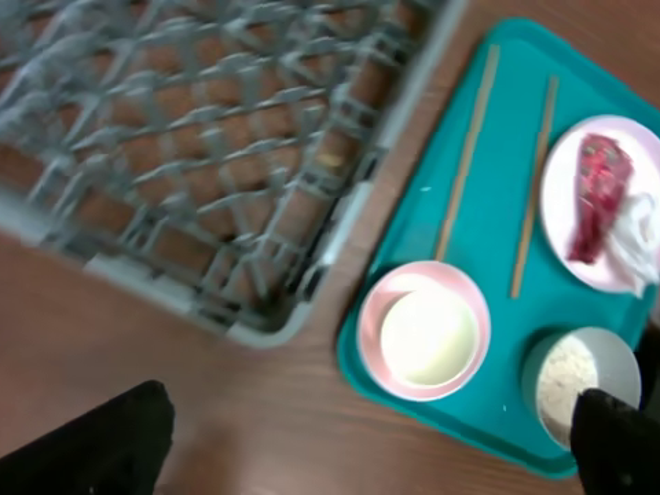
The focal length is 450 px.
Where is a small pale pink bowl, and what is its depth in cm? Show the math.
Position in the image: (420, 275)
Edges: (424, 261), (424, 400)
Apparent size = 400 - 261 = 139 px
Physical size: about 12.0 cm
Depth = focal length * physical size / apparent size = 450 * 12.0 / 139 = 38.8 cm
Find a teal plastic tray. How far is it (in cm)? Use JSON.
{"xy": [480, 414], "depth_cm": 44.7}
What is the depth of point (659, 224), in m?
0.48
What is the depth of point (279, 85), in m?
0.40
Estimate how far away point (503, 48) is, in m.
0.46
